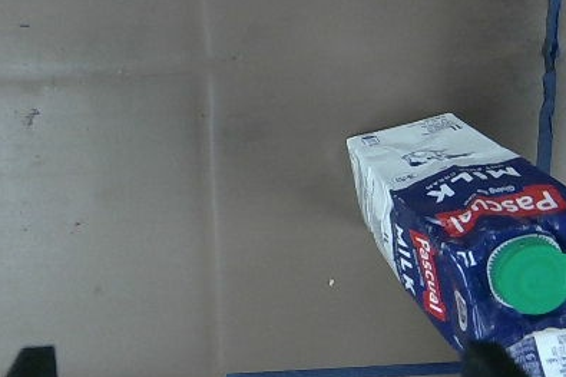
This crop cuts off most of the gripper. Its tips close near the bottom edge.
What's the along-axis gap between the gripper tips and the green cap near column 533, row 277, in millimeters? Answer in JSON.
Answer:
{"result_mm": 115}
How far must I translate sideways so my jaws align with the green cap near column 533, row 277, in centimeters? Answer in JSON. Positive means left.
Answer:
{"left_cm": -12.4}
